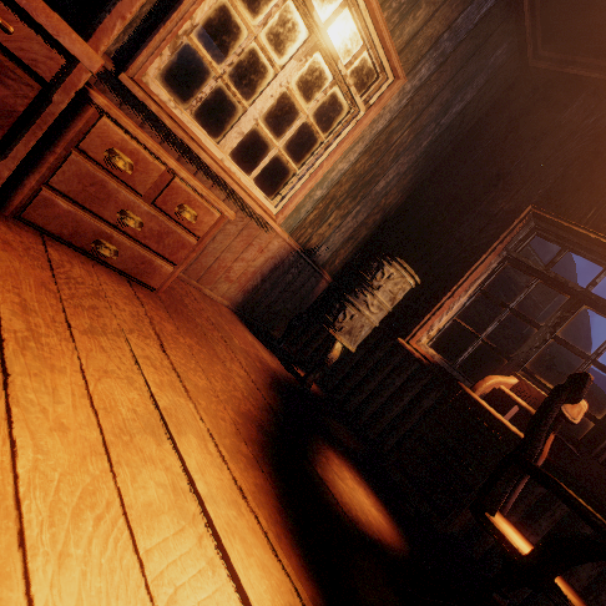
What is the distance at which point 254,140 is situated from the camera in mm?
13286

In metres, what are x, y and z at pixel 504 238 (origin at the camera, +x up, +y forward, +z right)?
(0.55, 3.46, 1.74)

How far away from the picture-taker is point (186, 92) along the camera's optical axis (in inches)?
570

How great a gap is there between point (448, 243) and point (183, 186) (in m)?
2.61

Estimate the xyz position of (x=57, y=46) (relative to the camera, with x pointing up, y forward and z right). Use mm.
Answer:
(1025, 1609, -982)

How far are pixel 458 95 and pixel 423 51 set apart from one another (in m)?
0.71

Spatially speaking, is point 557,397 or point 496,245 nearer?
point 557,397

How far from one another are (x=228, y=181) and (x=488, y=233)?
2.36 metres

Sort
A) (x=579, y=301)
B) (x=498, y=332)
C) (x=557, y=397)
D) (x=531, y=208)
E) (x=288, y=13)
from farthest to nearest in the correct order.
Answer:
(x=498, y=332) → (x=288, y=13) → (x=531, y=208) → (x=579, y=301) → (x=557, y=397)

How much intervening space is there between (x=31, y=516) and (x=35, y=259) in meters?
1.21

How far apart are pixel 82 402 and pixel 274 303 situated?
2879 mm

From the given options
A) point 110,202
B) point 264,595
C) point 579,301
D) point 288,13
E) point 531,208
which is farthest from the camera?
point 288,13

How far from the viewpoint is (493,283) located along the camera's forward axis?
98.7 feet

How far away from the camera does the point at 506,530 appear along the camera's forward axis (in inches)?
63.6

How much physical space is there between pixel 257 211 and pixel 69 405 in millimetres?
2313

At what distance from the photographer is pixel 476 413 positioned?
2436mm

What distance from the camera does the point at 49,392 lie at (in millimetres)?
1077

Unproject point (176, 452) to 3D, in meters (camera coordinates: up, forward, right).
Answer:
(-0.48, 1.28, -0.41)

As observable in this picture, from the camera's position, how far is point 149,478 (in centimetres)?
109

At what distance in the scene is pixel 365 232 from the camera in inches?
166

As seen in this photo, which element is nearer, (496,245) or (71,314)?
(71,314)

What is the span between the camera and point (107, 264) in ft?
7.13

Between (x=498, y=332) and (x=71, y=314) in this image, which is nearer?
(x=71, y=314)
